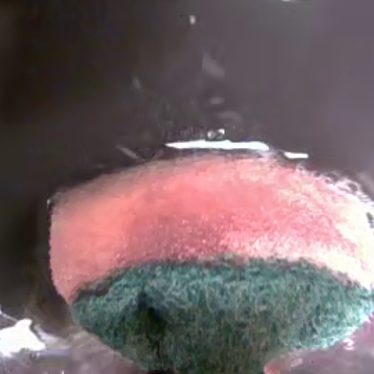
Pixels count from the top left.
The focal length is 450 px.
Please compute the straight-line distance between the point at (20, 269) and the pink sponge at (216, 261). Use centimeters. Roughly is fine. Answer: 4 centimetres
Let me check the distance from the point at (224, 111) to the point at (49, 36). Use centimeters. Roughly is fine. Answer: 3 centimetres
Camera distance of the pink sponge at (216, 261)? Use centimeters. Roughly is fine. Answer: 6 centimetres
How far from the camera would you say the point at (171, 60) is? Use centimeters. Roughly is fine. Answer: 7 centimetres
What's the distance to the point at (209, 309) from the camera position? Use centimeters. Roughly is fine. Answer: 6 centimetres
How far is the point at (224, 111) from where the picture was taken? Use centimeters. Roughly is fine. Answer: 7 centimetres
